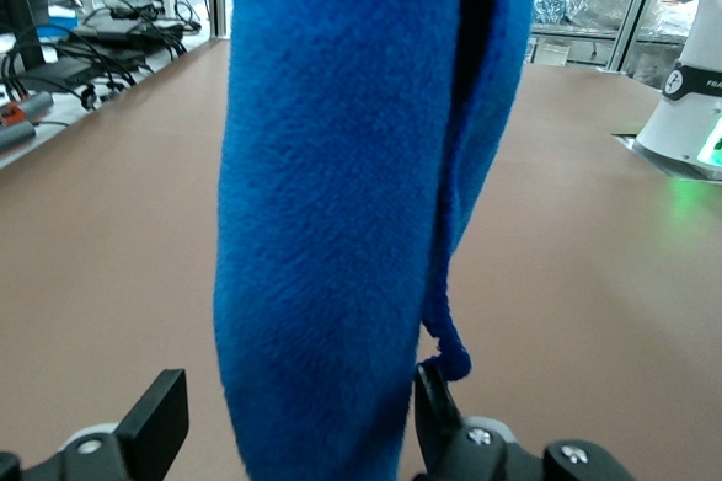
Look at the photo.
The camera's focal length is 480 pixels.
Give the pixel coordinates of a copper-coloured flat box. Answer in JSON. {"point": null}
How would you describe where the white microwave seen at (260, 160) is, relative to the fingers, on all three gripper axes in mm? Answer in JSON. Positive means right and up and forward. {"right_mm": null, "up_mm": null, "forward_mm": null}
In the image from the wrist camera, what shift lines the gripper up on the towel seen at (342, 210) in mm? Answer in JSON. Count right and up as positive. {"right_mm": 13, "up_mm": 67}
